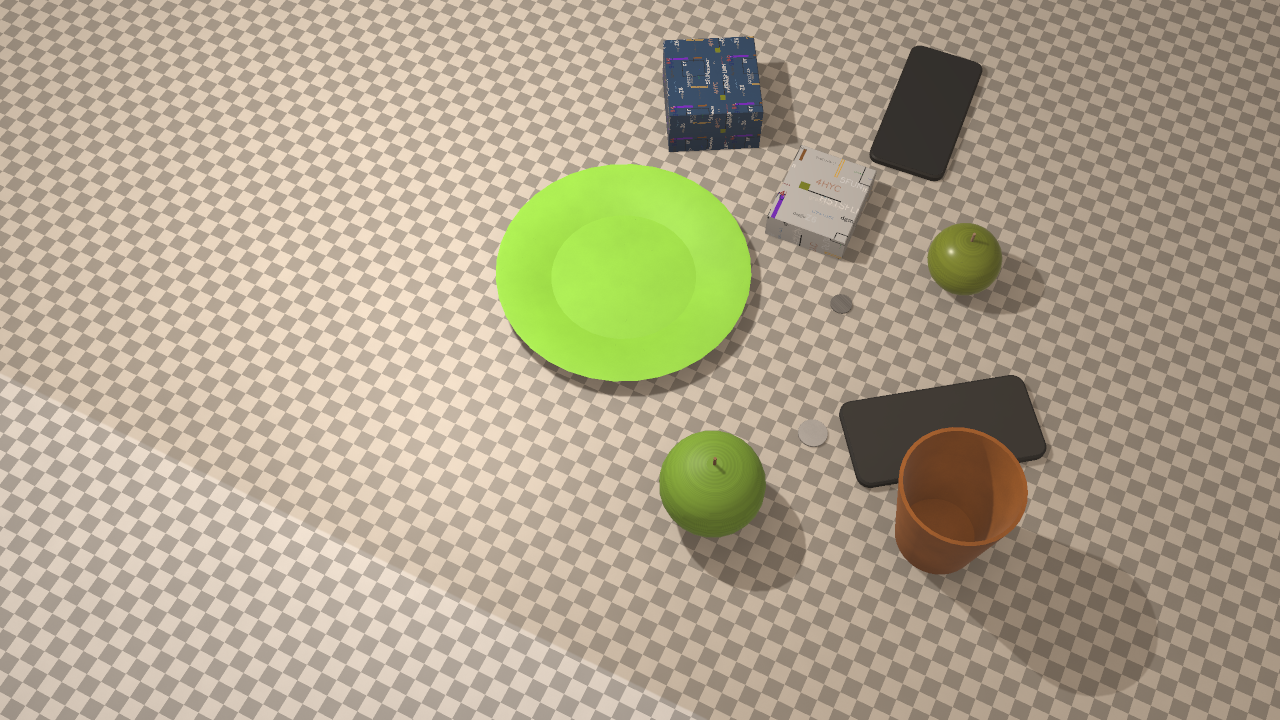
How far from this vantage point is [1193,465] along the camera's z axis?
1.07m

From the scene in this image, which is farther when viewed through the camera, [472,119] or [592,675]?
[472,119]

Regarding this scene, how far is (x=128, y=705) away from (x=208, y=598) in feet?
0.31

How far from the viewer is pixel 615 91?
1.25 meters

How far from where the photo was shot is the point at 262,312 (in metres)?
1.14

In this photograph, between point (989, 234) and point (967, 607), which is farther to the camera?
point (989, 234)

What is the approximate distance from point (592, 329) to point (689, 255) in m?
0.11

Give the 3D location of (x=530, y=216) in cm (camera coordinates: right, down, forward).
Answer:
(-9.6, -12.6, 117.1)

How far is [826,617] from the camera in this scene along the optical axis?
101.5cm

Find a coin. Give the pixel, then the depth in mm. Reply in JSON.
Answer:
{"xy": [812, 433], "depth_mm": 1085}

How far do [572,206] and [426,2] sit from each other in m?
0.29

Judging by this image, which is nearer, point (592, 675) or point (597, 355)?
point (592, 675)

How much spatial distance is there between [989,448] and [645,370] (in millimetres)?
284

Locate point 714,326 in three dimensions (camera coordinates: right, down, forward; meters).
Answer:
(0.062, -0.028, 1.119)

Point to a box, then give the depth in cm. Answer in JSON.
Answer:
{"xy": [712, 94], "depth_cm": 118.5}

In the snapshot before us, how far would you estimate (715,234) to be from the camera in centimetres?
116.4

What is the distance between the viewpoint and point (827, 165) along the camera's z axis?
117.8 cm

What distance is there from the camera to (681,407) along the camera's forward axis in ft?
3.61

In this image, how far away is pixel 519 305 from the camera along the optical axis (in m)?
1.13
